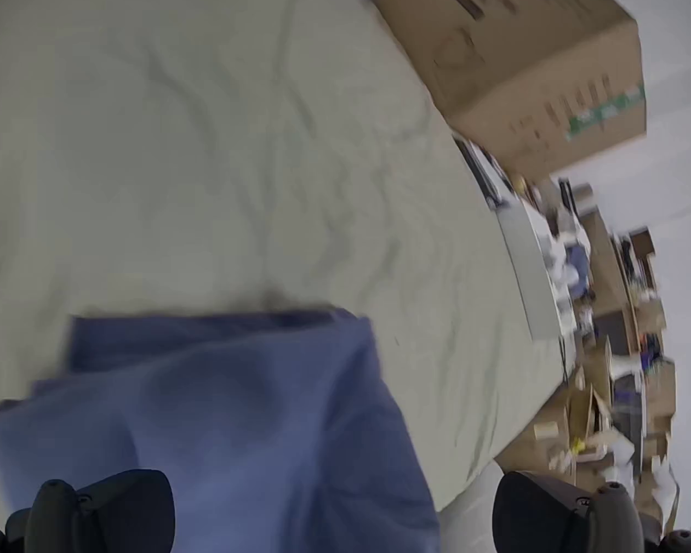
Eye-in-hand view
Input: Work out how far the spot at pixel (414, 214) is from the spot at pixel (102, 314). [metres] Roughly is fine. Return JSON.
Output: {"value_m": 0.33}
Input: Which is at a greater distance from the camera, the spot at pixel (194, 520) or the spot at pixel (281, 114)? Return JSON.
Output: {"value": "spot at pixel (281, 114)"}
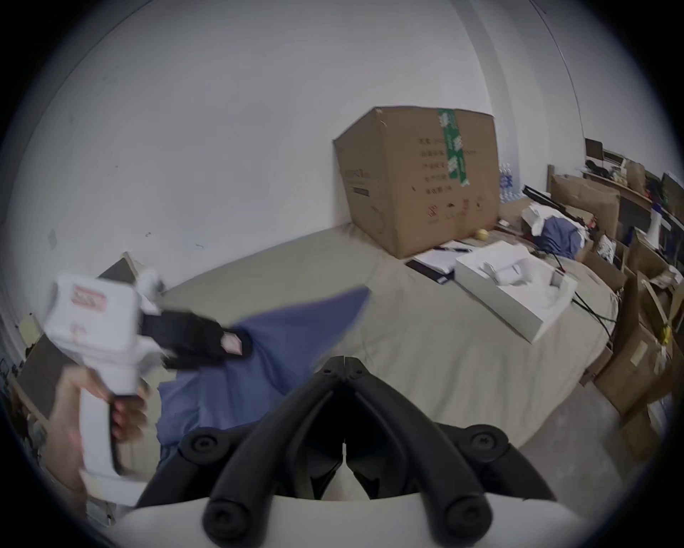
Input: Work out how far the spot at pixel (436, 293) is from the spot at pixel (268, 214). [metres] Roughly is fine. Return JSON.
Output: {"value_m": 0.94}
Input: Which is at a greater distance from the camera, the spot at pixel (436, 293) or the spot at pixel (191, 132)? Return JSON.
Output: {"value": "spot at pixel (191, 132)"}
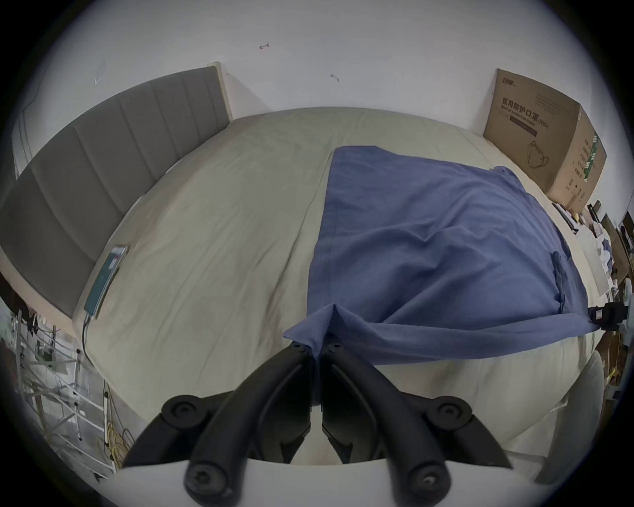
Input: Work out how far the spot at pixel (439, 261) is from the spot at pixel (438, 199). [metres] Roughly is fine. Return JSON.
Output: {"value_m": 0.13}
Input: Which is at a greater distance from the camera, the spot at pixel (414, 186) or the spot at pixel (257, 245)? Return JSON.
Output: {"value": "spot at pixel (414, 186)"}
